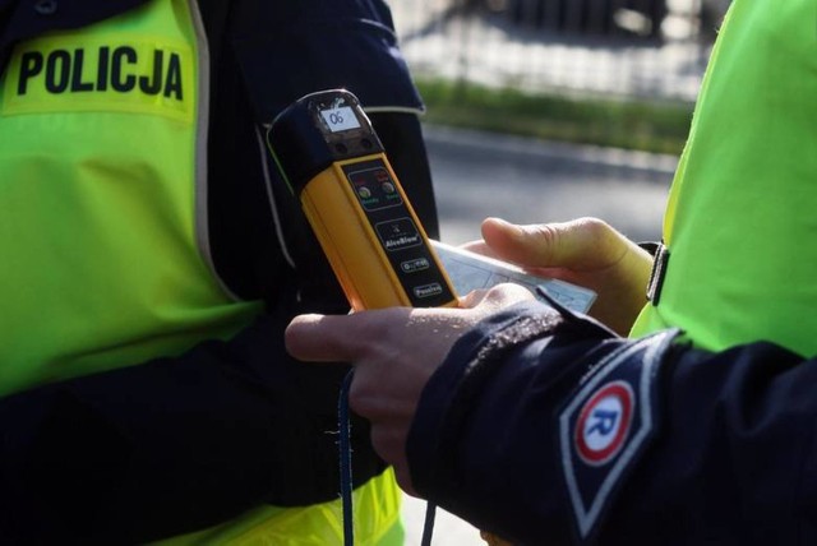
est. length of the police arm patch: 0.1 metres
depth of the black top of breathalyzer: 1.3 metres
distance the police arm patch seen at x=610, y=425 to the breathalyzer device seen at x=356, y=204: 0.2 metres
